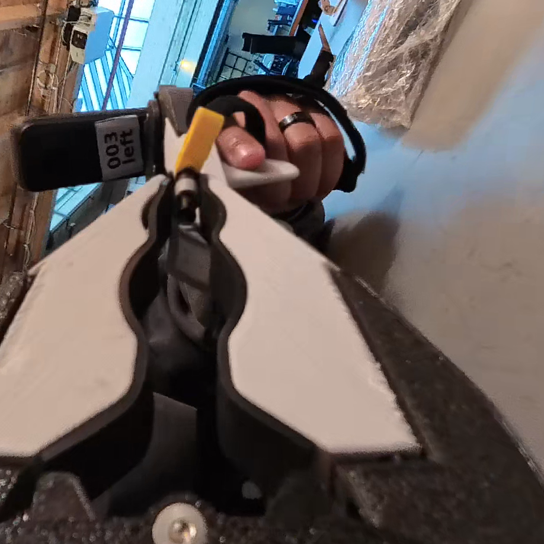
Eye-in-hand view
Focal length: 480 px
| the spot at pixel (518, 537) depth from viewpoint | 6.4 cm |
| the spot at pixel (211, 232) camera depth | 12.5 cm |
| relative depth the spot at pixel (76, 61) wrt the spot at pixel (124, 295) | 436.6 cm |
| the spot at pixel (124, 295)–the spot at pixel (518, 537) distance | 6.5 cm |
